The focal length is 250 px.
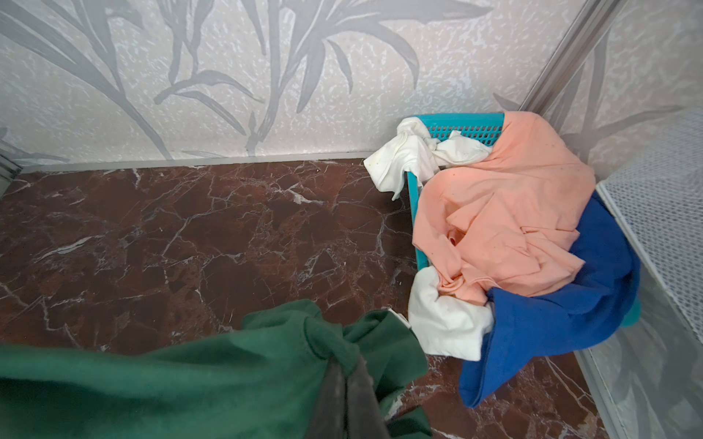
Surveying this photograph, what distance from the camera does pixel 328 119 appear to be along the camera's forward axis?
535mm

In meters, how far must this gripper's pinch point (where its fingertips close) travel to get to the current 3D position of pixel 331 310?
0.332

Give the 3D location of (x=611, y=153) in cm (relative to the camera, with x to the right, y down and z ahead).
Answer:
(40.7, -9.5, 37.5)

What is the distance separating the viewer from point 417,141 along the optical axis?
42.1cm

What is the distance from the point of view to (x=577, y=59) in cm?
40.9

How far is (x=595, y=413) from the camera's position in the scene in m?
0.340

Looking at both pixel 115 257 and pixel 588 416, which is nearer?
pixel 588 416

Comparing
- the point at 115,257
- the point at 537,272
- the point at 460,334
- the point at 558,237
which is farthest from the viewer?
the point at 115,257

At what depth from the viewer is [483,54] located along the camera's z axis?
435mm

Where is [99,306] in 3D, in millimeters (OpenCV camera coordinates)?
(-421, 139, 428)

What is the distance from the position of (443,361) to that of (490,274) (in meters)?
0.142

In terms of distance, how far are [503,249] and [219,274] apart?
463mm

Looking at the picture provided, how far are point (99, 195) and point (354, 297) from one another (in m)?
0.594

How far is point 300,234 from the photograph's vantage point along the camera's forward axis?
48.2cm

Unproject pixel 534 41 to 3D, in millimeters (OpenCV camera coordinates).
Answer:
(323, -285, 419)

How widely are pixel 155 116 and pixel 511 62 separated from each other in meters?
0.700

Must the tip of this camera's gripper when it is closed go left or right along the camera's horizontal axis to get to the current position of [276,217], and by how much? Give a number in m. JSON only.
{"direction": "left", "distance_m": 0.134}

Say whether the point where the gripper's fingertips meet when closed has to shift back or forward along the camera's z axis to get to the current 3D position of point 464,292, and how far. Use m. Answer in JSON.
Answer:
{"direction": "forward", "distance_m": 0.223}

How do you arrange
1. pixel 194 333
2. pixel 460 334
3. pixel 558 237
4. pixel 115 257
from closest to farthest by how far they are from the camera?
pixel 460 334
pixel 558 237
pixel 194 333
pixel 115 257

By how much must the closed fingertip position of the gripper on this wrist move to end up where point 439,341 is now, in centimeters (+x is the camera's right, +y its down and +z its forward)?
(11.9, 8.7, 20.7)

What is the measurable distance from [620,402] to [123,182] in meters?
0.968

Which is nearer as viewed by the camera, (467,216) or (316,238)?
(467,216)

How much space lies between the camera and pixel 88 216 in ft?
1.704

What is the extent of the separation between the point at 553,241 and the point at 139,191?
774 mm

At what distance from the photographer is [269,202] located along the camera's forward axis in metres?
0.519

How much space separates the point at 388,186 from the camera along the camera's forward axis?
46.1 centimetres

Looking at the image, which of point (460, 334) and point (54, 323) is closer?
point (460, 334)
